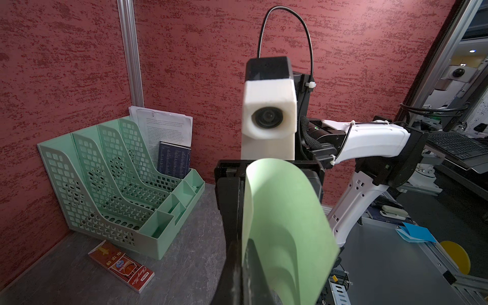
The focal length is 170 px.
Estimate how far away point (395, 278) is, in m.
0.555
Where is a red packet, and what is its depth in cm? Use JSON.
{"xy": [133, 272], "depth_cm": 45.2}
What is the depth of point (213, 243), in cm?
57.4
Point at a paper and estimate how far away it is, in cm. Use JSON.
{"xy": [163, 126], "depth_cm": 69.4}
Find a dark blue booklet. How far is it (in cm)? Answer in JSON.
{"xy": [173, 159], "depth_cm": 70.7}
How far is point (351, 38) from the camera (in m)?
0.549
